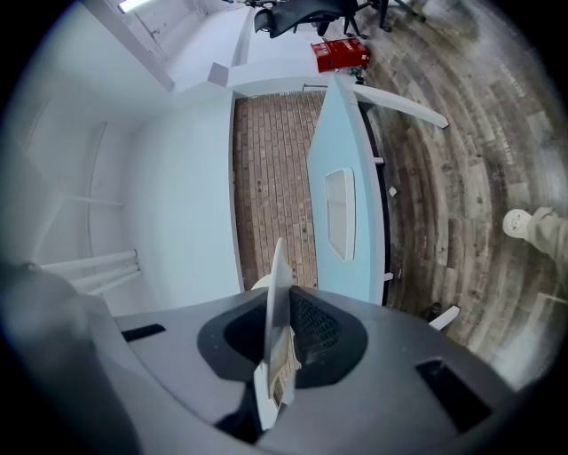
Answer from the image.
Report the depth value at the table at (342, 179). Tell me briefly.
0.426 m.
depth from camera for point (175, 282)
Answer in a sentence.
It's about 1.116 m away.
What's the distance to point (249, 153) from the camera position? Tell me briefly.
Maybe 1.202 m.
